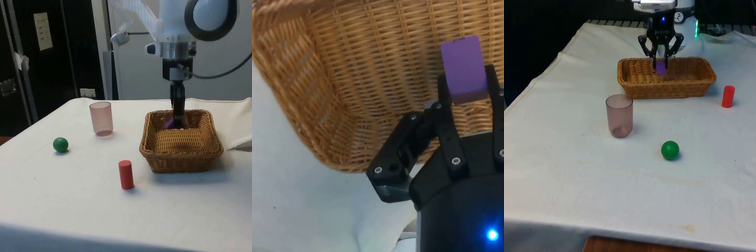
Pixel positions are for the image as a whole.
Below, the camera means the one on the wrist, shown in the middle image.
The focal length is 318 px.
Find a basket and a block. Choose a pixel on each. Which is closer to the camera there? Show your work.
Basket: pixel (357, 74), depth ≈ 31.9 cm
Block: pixel (463, 69), depth ≈ 20.6 cm
Depths: 20.6 < 31.9
Closer: block
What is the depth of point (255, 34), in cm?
24.1
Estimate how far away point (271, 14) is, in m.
0.243
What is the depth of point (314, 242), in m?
0.532
